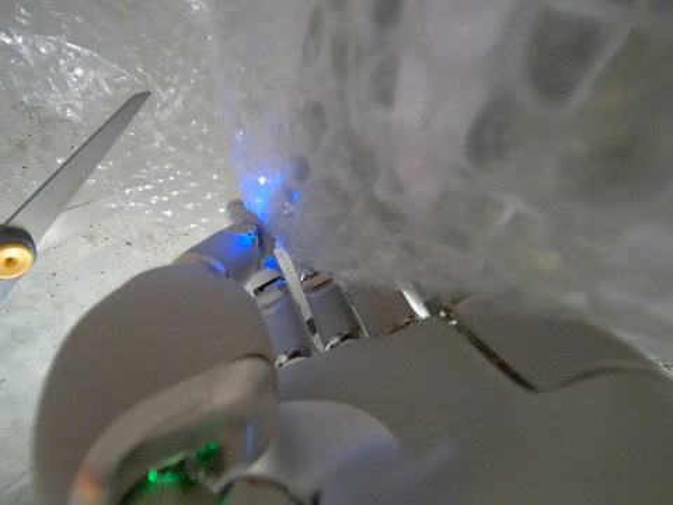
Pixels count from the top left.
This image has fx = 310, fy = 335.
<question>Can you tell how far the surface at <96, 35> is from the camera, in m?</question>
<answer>0.523</answer>
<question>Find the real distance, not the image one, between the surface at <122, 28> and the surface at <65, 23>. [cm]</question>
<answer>8.6</answer>
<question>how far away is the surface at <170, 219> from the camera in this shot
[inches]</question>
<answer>31.4</answer>
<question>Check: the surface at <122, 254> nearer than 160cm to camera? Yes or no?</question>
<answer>yes</answer>
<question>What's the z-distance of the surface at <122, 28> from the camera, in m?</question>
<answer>0.540</answer>
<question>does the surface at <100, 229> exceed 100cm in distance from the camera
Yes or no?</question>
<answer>no</answer>
